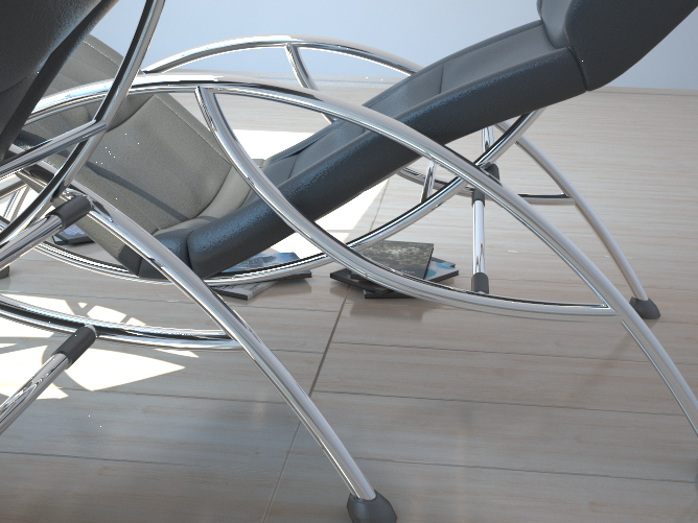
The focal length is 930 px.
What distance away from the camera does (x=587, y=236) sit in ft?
9.76

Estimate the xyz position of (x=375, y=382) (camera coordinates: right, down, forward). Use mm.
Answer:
(57, 254, 1957)

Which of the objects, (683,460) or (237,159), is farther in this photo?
(683,460)

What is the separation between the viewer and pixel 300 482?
5.23 ft

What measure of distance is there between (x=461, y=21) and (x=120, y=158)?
461cm

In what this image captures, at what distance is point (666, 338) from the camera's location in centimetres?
219

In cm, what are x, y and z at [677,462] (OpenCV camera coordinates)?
(59, 36, 166)

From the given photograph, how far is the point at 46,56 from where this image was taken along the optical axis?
1046 millimetres

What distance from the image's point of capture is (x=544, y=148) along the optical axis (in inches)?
169

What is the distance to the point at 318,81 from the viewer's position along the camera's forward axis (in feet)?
20.6

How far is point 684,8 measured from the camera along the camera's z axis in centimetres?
140

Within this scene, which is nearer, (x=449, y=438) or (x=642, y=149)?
(x=449, y=438)

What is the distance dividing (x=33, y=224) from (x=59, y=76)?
0.85m

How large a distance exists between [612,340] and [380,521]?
37.1 inches

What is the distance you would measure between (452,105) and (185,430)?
783 millimetres

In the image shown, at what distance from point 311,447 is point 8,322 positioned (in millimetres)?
934

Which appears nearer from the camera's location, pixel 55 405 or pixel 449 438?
pixel 449 438

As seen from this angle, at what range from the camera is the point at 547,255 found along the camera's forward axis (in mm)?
2786

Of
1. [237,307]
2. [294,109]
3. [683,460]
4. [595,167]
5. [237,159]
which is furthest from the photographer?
[294,109]

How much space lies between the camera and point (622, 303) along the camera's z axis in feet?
5.04

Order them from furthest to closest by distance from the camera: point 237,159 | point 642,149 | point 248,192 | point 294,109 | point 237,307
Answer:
point 294,109 > point 642,149 > point 237,307 > point 248,192 > point 237,159

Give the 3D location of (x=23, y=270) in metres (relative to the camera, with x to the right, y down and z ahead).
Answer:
(-0.89, 0.02, 2.58)

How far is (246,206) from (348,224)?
56.0 inches
